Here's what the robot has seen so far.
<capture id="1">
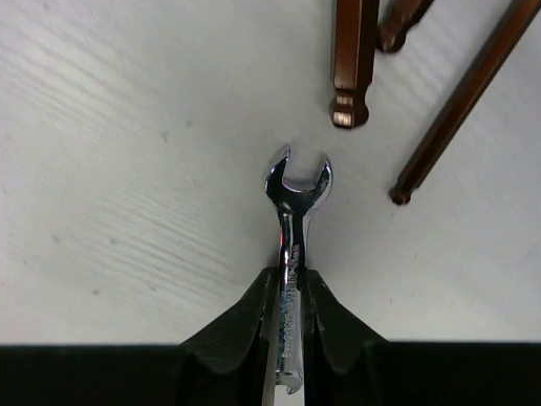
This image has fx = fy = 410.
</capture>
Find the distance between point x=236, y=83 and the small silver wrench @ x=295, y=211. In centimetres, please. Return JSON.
{"answer_cm": 4.3}
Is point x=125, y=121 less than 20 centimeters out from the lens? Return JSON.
{"answer": true}
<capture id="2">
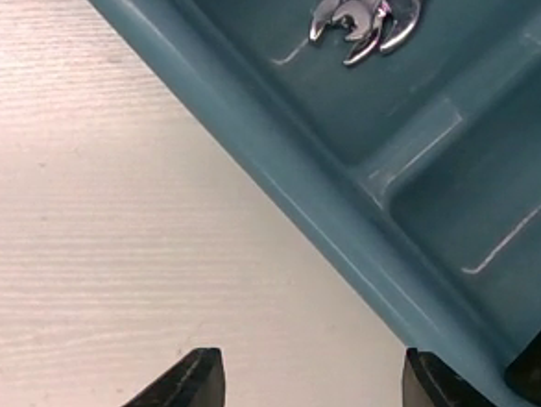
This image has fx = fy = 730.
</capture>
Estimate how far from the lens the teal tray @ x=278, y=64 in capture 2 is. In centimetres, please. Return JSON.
{"answer_cm": 33.9}
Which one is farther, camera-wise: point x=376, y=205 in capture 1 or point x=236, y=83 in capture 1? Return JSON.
{"answer": "point x=376, y=205 in capture 1"}
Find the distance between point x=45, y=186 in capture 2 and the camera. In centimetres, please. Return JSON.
{"answer_cm": 35.5}
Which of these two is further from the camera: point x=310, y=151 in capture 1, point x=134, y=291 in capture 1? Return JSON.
{"answer": "point x=134, y=291 in capture 1"}
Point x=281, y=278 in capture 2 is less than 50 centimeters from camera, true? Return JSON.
{"answer": true}
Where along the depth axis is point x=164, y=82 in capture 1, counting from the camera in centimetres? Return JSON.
{"answer_cm": 10.8}
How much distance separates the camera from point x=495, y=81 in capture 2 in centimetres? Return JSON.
{"answer_cm": 27.6}
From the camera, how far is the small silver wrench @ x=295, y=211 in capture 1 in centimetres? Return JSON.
{"answer_cm": 13.0}
